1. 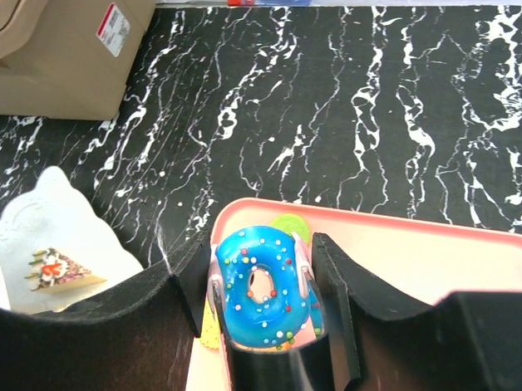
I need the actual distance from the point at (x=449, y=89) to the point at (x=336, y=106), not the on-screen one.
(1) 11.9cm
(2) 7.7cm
1
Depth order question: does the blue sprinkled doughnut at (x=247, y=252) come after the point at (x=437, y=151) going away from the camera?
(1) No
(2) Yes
1
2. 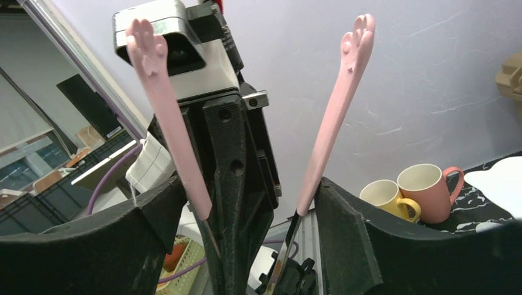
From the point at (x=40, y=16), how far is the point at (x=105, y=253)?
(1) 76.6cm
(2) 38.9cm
1
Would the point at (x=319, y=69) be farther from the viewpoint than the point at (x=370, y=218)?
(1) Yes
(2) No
1
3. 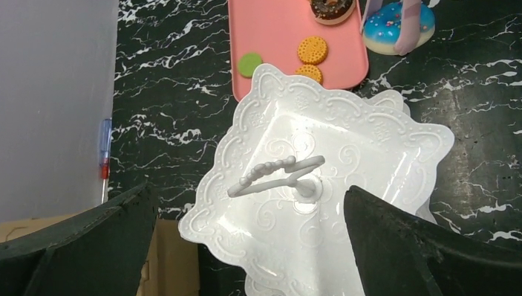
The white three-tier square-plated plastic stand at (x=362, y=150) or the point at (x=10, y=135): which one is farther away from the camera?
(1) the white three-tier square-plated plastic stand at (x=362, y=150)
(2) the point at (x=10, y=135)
2
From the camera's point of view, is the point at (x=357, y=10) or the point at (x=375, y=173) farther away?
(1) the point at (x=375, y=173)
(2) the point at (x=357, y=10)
2
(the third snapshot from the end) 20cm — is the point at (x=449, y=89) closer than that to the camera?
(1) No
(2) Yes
1
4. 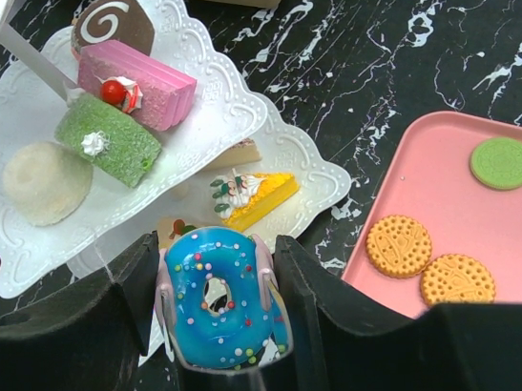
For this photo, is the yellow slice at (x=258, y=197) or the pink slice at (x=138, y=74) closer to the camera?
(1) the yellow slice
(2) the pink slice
2
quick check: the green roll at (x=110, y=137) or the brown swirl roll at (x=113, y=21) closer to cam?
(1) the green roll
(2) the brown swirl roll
1
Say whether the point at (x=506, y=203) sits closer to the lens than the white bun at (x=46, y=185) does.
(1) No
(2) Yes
1
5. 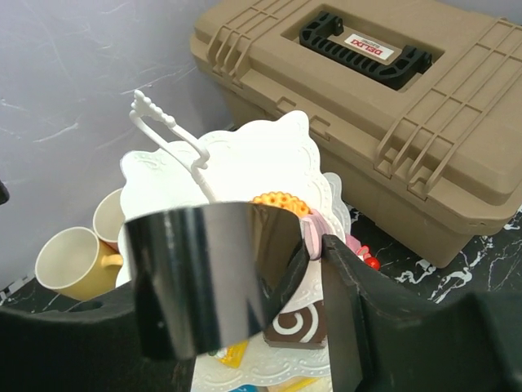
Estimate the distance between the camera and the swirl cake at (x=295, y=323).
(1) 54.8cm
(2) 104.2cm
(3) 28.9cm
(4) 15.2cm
3
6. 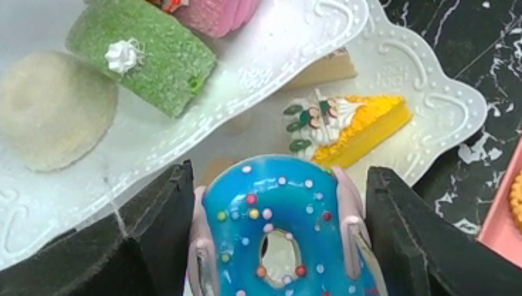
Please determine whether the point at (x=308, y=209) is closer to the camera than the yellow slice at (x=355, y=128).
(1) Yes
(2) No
1
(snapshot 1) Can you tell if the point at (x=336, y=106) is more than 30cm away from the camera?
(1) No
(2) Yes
2
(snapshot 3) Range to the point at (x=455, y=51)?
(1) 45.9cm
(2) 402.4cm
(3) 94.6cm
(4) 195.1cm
1
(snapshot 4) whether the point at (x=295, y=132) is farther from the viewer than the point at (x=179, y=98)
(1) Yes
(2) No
1
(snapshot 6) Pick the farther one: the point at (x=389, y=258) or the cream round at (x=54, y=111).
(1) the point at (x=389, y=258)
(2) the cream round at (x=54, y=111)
2
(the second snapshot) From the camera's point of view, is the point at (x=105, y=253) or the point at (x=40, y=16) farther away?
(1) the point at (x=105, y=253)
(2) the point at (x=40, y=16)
2
